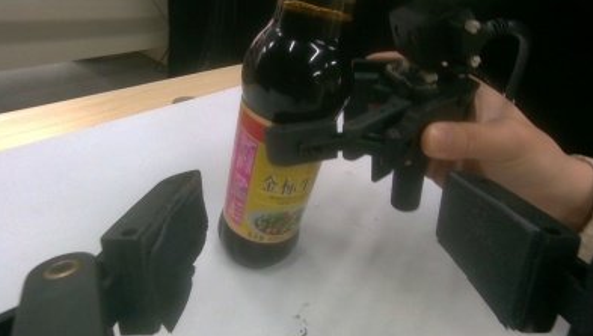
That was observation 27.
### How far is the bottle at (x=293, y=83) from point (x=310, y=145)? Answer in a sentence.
It comes to 33 mm.

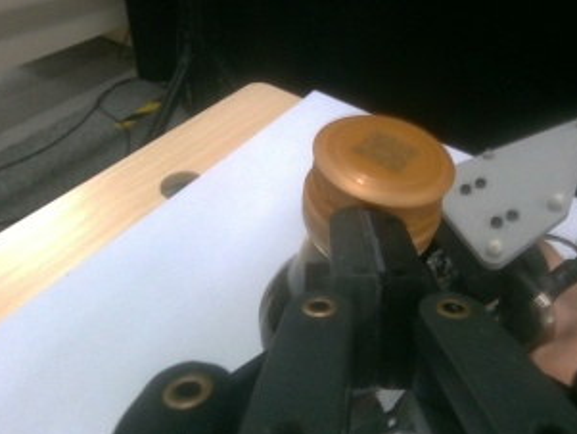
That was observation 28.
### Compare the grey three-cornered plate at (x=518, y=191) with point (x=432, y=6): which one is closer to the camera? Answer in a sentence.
The grey three-cornered plate at (x=518, y=191) is closer.

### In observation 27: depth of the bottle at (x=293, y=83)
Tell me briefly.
167 mm or so.

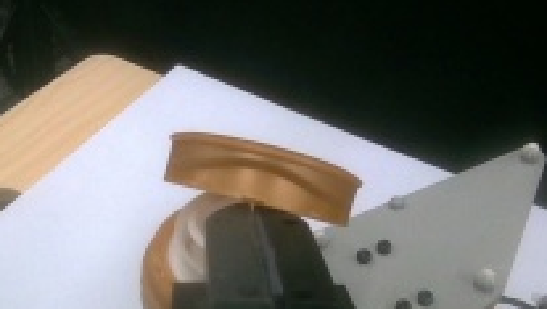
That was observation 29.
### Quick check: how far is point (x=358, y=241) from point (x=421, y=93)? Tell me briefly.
829 mm or so.

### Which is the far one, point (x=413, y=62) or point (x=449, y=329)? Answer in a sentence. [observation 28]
I'd go with point (x=413, y=62).

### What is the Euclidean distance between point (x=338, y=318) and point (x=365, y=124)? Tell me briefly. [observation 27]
Somewhere around 154 mm.

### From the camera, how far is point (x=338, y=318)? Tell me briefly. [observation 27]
About 244 mm from the camera.

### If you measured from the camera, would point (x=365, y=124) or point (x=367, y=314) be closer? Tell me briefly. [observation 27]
Closer: point (x=365, y=124)

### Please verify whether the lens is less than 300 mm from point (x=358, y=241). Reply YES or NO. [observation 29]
YES

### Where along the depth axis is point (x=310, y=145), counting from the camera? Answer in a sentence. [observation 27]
Its depth is about 168 mm.

